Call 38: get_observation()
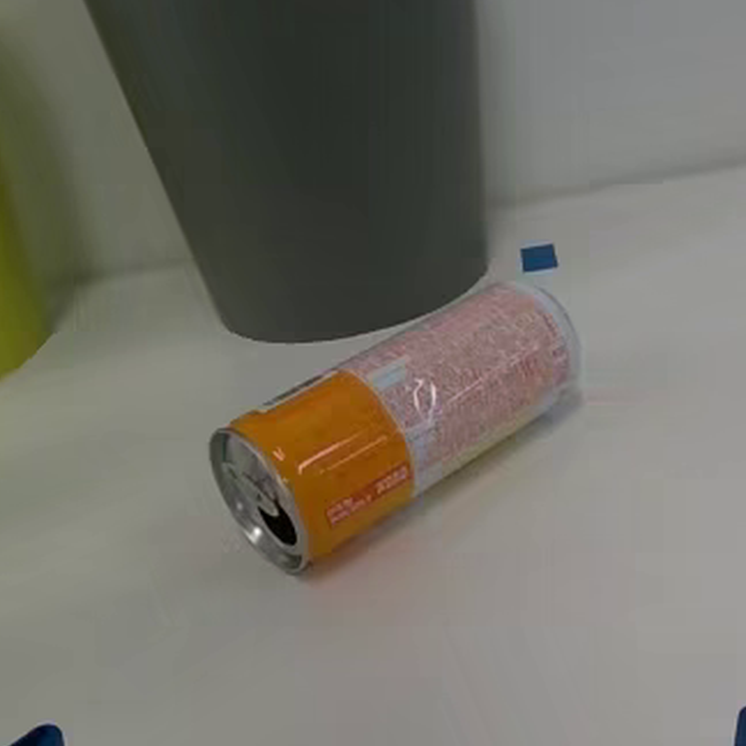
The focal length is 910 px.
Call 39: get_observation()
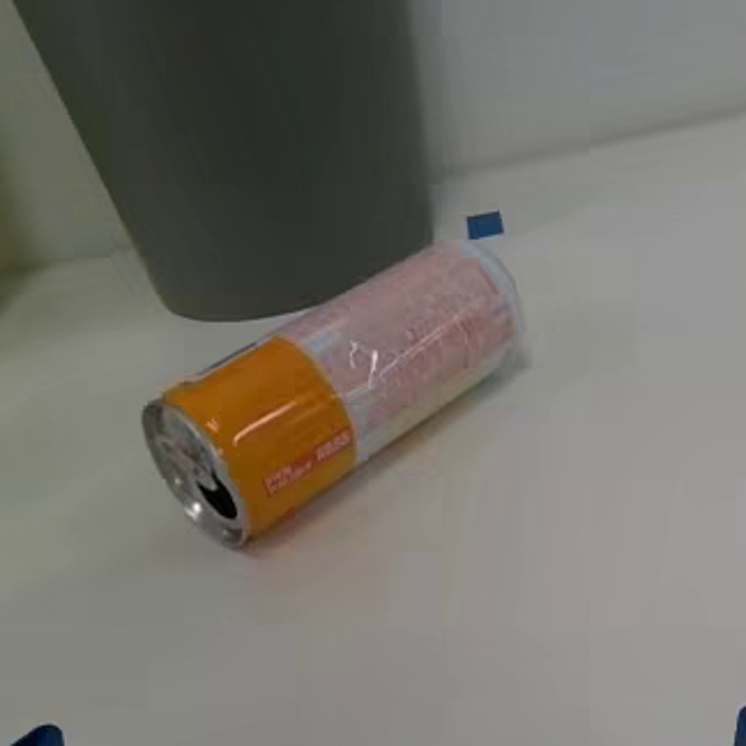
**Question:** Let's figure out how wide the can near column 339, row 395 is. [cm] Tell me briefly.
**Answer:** Something like 5.1 centimeters.

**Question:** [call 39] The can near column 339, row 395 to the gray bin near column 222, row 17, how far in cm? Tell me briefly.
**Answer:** Approximately 19.0 centimeters.

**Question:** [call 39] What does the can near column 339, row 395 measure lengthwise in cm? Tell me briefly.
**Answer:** Roughly 13.6 centimeters at its longest.

